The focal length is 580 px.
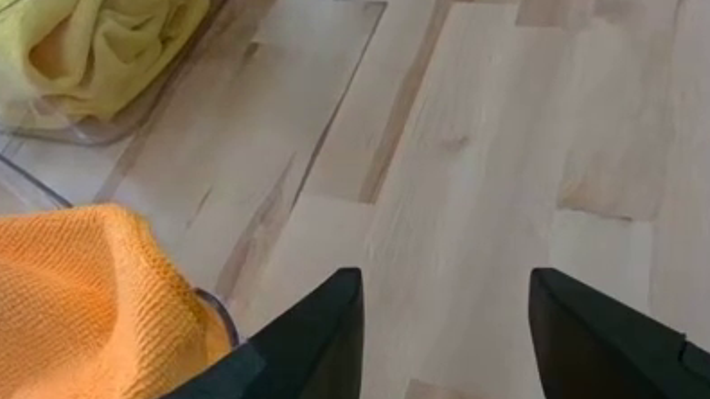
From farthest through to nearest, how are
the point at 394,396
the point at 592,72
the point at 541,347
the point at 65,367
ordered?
the point at 592,72 → the point at 394,396 → the point at 65,367 → the point at 541,347

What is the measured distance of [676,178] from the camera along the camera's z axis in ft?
0.84

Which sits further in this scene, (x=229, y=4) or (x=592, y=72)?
(x=229, y=4)

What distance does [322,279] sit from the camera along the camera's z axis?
282 mm

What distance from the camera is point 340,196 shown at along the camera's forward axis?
306 millimetres

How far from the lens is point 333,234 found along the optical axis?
294 millimetres

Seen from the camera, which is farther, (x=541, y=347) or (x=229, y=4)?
(x=229, y=4)

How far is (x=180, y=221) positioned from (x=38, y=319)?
0.460 feet

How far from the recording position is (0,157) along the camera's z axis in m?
0.41

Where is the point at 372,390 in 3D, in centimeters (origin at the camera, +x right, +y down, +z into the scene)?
(0.8, 8.0, 24.5)

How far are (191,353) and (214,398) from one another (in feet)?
0.37

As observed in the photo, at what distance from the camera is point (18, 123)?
1.324 ft

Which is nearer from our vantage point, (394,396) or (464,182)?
(394,396)

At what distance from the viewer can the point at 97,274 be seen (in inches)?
7.87

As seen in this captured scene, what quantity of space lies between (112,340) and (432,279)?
5.40 inches

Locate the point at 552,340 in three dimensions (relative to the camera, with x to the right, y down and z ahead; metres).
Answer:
(0.032, 0.023, 0.092)

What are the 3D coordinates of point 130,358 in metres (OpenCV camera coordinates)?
(-0.060, 0.043, 0.162)

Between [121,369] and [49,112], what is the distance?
10.56 inches

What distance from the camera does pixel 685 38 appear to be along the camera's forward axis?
298 mm

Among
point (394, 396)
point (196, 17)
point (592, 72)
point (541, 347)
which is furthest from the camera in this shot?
point (196, 17)

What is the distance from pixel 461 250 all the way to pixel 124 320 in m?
0.15

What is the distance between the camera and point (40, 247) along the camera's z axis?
0.20 metres

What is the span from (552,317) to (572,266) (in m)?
0.17
